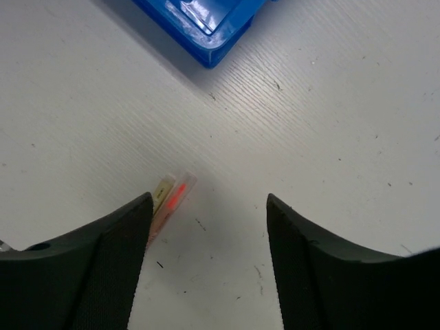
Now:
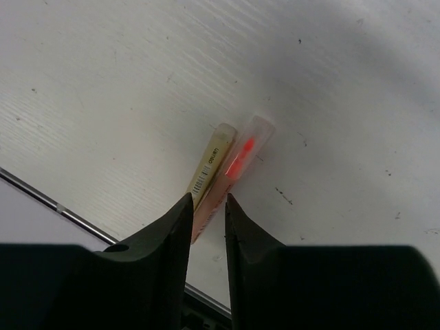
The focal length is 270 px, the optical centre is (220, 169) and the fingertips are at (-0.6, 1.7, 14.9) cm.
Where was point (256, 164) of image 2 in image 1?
[185, 202]
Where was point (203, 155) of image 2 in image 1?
[154, 191]
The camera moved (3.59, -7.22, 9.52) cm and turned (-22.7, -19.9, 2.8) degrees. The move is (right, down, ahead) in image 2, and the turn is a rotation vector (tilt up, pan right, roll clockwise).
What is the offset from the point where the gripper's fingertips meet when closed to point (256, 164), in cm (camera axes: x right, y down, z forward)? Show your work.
Match in image 1: (185, 202)
Lens distortion: small
Without the rotation = (185, 202) rotated by (22.7, 19.9, -2.8) degrees = (281, 91)
Shift in y = 91 - 164 = -73 px
Pixels from centre = 91 - 169 = -78 px
Depth = (focal length * move down - pixels from centre * move ahead) / shift = (270 * (-7.22) - (-78) * 9.52) / (-73) = (-1949.4 - (-742.56)) / (-73) = -1206.84 / (-73) = 16.5 cm
Right of the camera = (x - centre x) * depth / focal length = (256 - 220) * 16.5 / 270 = 2.2 cm
Down from the camera = (y - centre y) * depth / focal length = (164 - 169) * 16.5 / 270 = -0.3 cm
From the fingertips = (right, down, depth) - fingertips = (2.2, -0.3, 16.5) - (-0.6, 1.7, 14.9) = (2.8, -2.0, 1.6) cm
Between the fingers? no
